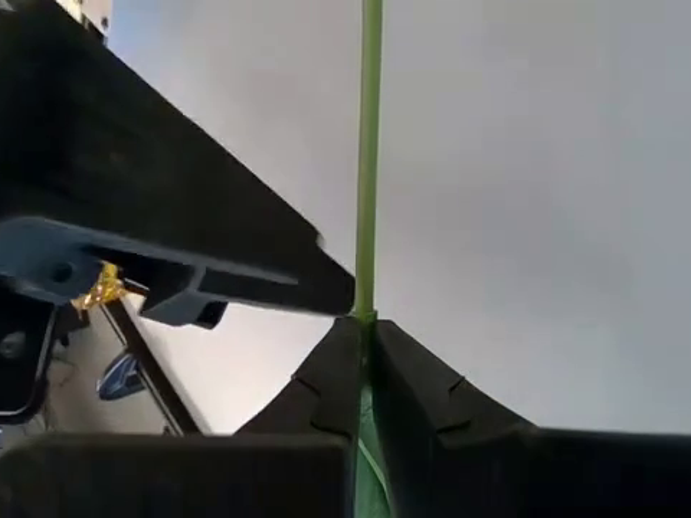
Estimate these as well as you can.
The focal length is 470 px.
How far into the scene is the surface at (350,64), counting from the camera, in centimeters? 26.4 centimeters
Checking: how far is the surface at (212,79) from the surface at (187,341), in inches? 9.6 inches
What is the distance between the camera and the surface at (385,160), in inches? 10.3 inches
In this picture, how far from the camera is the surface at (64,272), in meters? 0.125 meters
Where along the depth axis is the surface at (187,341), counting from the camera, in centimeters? 44.6 centimeters
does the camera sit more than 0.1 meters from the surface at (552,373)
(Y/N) Y
